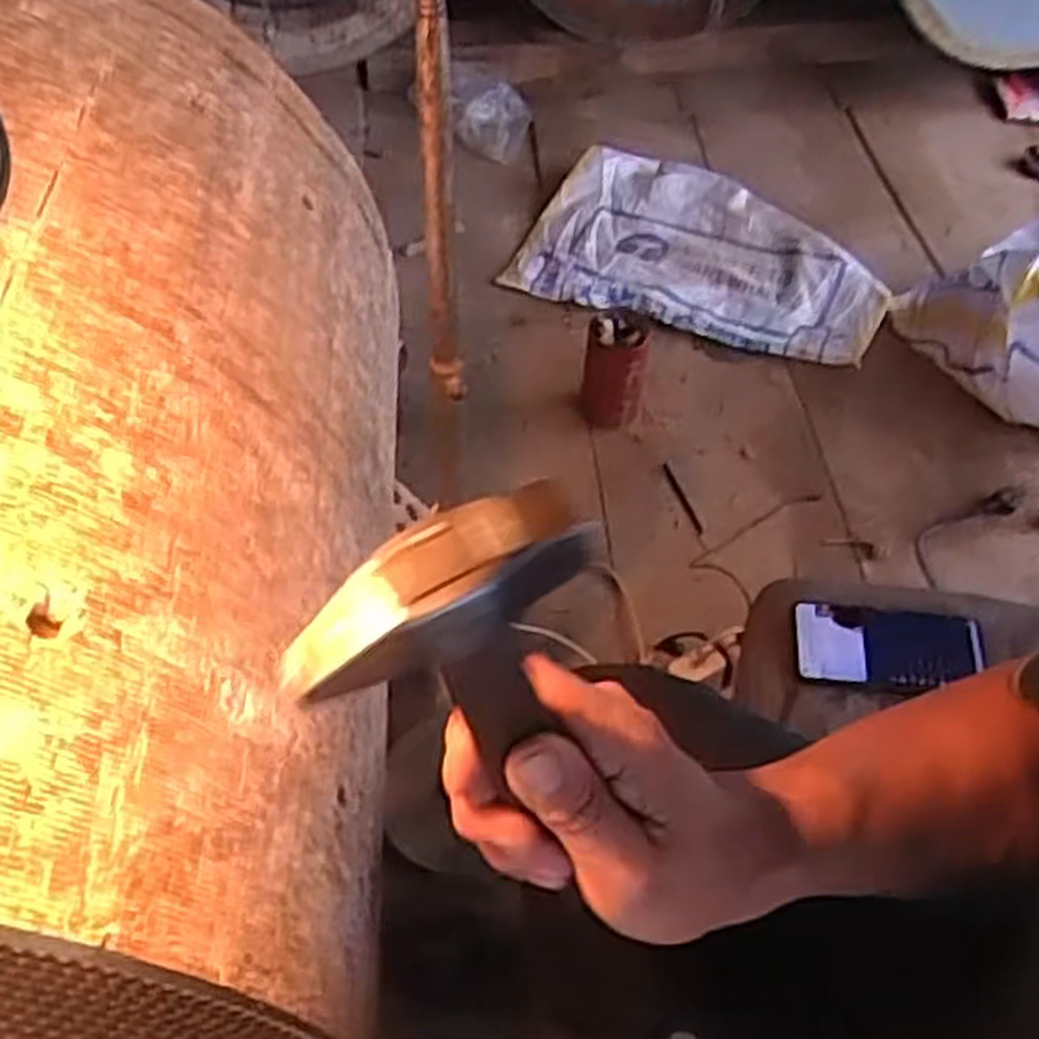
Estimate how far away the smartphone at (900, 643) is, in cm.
85.1
